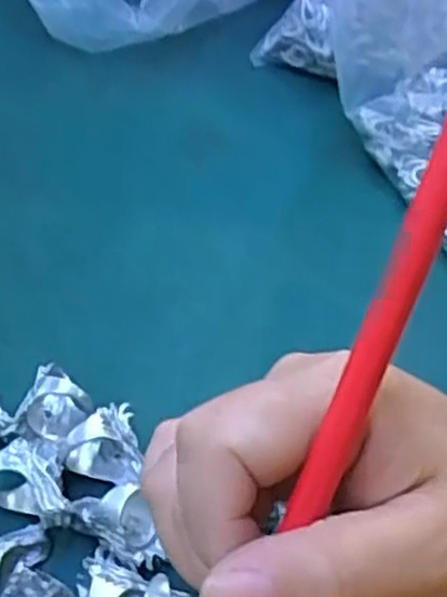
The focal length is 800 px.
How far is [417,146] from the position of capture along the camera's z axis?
0.405 meters

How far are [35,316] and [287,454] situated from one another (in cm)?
21.8

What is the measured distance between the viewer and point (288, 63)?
477 mm

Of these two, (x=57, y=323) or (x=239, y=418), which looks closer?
(x=239, y=418)

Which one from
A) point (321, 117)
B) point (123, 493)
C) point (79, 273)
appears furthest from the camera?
point (321, 117)

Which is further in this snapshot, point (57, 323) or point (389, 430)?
point (57, 323)

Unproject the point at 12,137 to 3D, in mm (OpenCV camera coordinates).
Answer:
(-117, -87, 459)

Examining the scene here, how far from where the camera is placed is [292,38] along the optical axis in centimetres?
47.1

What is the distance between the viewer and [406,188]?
397 mm

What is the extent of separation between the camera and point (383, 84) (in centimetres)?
43.5

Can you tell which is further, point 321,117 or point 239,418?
point 321,117

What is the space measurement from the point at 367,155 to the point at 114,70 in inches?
6.43

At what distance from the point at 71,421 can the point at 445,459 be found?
0.177m

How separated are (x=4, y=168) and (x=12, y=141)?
0.066ft

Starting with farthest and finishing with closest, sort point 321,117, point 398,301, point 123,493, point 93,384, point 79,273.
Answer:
1. point 321,117
2. point 79,273
3. point 93,384
4. point 123,493
5. point 398,301

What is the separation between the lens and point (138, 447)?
31.1 centimetres

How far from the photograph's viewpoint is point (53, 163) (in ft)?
1.426

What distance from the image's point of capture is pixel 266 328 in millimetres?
370

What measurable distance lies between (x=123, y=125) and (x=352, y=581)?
334 millimetres

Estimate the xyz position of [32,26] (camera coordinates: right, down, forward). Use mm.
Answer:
(-117, -164, 517)

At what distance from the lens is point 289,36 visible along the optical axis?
472mm

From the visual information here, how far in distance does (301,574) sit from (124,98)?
0.357m

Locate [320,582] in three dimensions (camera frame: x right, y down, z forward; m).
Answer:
(0.021, 0.061, 0.167)
